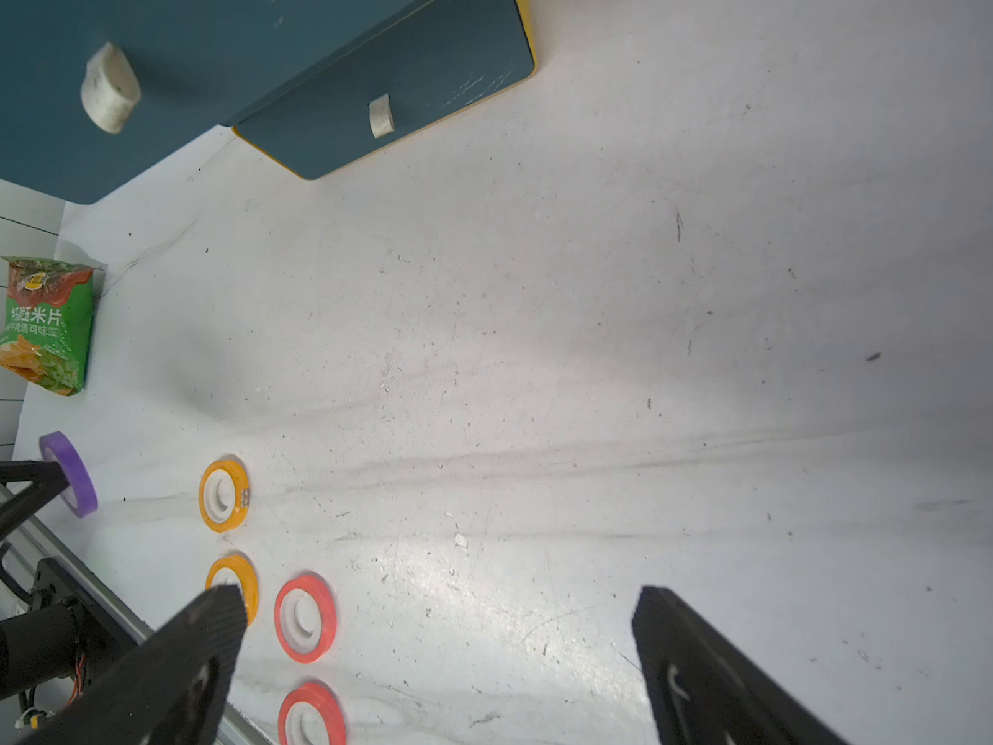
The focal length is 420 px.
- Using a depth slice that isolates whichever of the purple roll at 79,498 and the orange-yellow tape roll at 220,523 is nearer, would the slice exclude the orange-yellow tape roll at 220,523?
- Yes
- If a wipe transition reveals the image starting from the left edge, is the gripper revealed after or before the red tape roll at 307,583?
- After
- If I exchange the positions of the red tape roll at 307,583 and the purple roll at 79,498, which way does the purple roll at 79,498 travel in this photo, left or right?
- Right
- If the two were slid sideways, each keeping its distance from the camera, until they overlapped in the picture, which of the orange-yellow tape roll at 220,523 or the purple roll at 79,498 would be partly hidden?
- The orange-yellow tape roll
